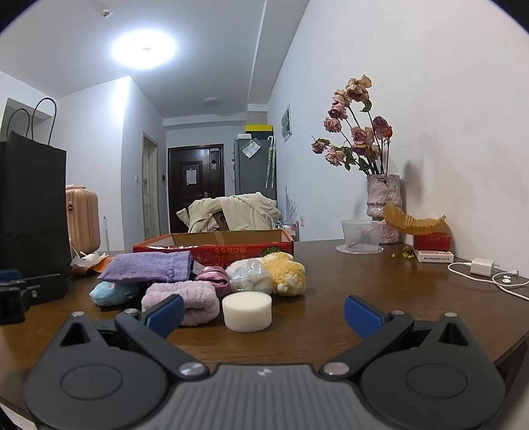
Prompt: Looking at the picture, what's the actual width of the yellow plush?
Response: 5.1 cm.

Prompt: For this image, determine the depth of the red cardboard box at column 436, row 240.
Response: 51.9 cm.

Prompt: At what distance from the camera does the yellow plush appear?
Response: 36.0 cm.

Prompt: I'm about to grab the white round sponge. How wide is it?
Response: 5.6 cm.

